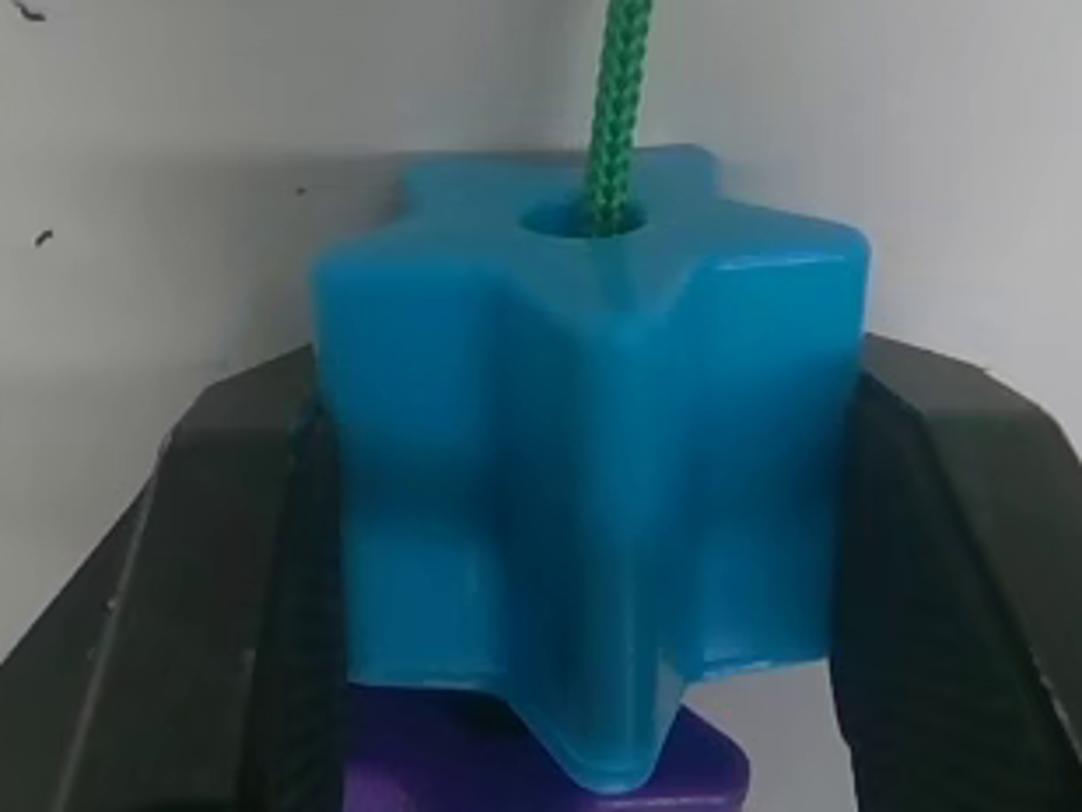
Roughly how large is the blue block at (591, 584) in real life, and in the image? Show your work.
Actual size: about 3.4 cm
Endpoints: (591, 239), (591, 789)
Apparent size = 789 - 239 = 550 px
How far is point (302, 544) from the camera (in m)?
0.07
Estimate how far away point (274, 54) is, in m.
0.10
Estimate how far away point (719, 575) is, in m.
0.08
